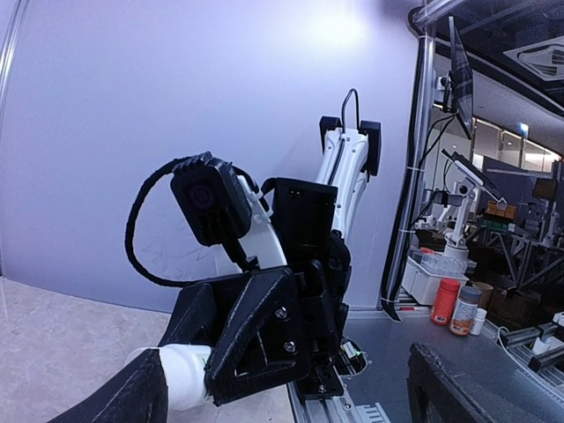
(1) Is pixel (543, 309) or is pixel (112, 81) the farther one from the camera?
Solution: pixel (543, 309)
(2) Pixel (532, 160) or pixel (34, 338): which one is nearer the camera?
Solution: pixel (34, 338)
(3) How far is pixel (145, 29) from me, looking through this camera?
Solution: 54.9 cm
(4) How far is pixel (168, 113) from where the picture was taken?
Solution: 59.2 cm
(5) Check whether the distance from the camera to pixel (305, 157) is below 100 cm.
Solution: yes
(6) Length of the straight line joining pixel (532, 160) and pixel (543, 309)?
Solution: 271.9 cm
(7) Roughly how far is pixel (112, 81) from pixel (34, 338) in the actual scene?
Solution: 52.7 cm
